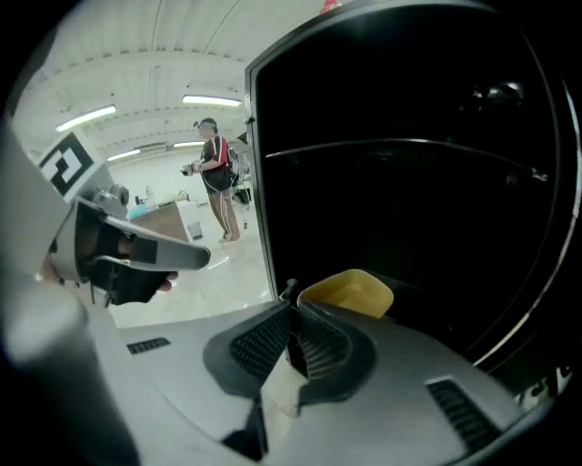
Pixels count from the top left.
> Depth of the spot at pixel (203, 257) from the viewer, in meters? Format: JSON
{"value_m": 0.119}
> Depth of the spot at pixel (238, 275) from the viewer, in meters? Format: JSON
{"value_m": 1.200}
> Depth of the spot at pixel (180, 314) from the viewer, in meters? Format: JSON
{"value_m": 0.792}
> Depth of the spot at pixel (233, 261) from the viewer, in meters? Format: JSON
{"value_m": 1.399}
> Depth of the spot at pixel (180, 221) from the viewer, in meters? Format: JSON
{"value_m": 1.039}
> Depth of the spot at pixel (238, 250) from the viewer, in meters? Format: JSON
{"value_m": 1.603}
